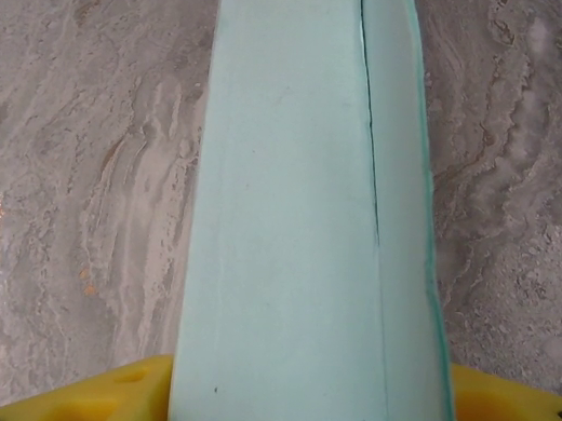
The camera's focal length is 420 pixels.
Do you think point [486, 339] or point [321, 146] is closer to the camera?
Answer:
Of point [486, 339] and point [321, 146], the shallower in depth is point [321, 146].
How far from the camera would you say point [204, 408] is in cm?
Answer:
Point [204, 408] sits 6.9 cm from the camera.
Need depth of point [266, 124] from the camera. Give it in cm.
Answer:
The scene depth at point [266, 124] is 9.1 cm.
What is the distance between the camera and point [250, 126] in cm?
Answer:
From the viewpoint of this photo, point [250, 126] is 9.1 cm away.
